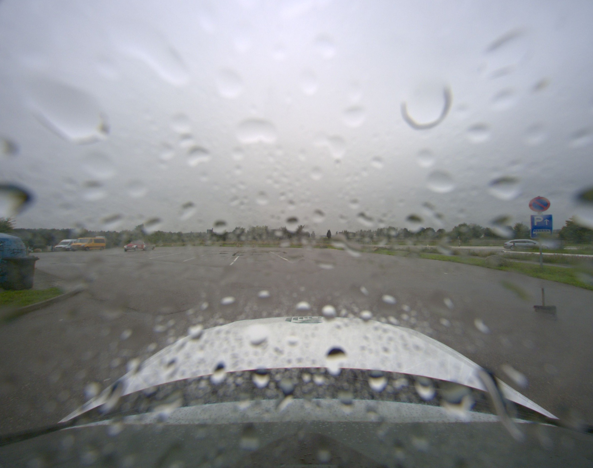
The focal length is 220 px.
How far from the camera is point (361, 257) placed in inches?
624

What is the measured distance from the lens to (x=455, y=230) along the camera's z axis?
4874cm

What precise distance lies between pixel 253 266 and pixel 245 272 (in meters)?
2.46

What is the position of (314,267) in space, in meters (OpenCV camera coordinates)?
(0.71, 1.74, 11.19)

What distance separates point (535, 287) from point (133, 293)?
11.3 metres

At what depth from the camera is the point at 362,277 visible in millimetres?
8042

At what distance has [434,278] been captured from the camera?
7.67 m

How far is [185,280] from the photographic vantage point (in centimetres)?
790

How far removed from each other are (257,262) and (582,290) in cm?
1292

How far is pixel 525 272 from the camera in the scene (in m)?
8.33

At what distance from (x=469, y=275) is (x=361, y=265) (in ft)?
15.2

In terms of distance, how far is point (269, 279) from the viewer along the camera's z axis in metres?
8.17

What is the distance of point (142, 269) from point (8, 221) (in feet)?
21.3

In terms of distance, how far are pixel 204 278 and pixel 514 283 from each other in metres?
10.2

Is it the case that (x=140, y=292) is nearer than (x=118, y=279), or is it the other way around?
(x=140, y=292)

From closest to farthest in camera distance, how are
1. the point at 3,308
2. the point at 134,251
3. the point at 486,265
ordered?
1. the point at 3,308
2. the point at 486,265
3. the point at 134,251

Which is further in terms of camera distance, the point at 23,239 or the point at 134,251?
the point at 134,251

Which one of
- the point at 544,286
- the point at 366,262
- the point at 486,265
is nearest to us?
the point at 544,286

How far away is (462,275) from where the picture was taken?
26.6ft

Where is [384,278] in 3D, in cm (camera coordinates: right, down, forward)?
(296, 160, 784)

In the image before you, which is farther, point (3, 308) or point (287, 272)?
point (287, 272)

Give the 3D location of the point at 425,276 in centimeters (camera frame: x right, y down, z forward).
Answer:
(458, 158, 812)

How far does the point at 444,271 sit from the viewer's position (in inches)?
352
